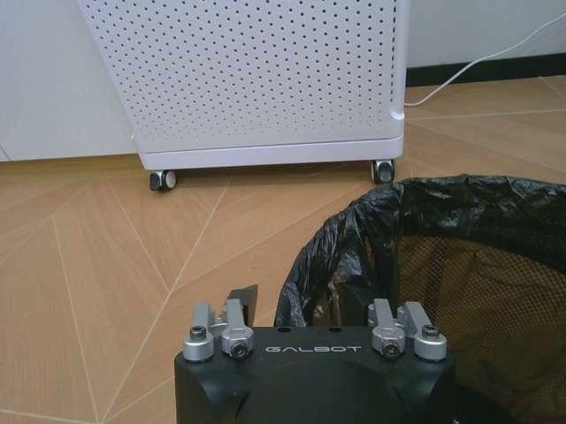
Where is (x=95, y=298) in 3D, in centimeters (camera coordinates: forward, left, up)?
(56.9, 31.3, -13.6)

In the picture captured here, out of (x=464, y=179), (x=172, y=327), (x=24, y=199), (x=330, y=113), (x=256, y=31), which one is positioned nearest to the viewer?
(x=464, y=179)

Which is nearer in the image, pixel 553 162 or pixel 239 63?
pixel 239 63

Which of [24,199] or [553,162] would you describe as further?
[24,199]

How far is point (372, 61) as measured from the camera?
56.1 cm

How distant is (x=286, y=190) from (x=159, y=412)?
0.453 m

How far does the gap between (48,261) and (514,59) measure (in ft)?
4.151

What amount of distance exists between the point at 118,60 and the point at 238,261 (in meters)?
0.428

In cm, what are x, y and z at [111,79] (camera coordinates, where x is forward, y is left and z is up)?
(65.8, 33.0, 26.1)

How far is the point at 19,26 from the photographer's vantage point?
26.15 inches

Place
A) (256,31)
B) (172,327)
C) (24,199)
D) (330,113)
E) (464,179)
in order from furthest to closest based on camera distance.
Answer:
1. (24,199)
2. (330,113)
3. (256,31)
4. (172,327)
5. (464,179)

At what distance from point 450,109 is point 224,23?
64.0cm

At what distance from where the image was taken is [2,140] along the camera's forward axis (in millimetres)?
857

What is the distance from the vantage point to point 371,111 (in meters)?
0.611

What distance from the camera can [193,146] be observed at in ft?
2.356

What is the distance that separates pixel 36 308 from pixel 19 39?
0.528 m

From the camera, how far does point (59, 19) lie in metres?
0.642

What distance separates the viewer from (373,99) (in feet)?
1.959

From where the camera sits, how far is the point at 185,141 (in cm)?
71.4

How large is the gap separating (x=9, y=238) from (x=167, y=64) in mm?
520

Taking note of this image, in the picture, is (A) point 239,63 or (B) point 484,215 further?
(A) point 239,63

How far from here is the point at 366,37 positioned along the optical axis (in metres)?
0.540

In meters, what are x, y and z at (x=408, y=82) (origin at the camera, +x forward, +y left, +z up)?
(1.056, -0.379, 0.410)
